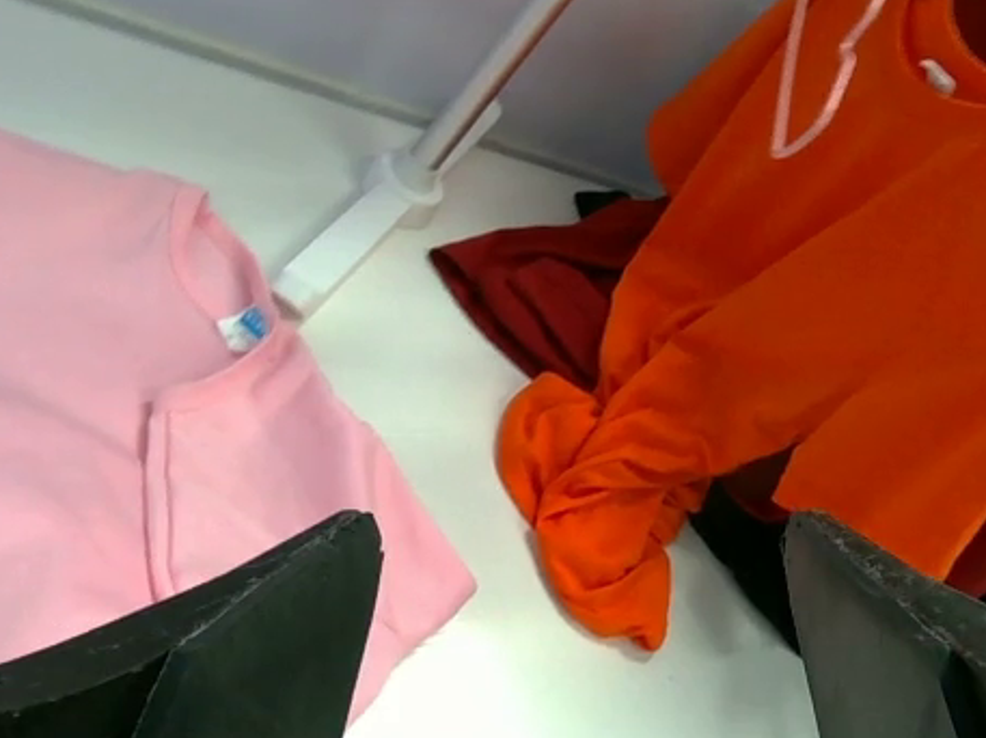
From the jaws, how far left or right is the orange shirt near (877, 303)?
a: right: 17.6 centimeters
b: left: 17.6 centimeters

a

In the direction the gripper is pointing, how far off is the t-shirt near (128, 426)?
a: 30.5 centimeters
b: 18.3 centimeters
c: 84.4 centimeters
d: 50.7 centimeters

b

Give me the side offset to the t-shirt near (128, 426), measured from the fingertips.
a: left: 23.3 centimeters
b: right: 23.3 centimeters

a

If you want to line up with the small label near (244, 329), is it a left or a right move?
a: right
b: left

b

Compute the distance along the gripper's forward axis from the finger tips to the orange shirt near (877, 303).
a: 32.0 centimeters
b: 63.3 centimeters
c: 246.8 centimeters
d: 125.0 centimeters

a

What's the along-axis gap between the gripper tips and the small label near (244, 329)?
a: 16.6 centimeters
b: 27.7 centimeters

b

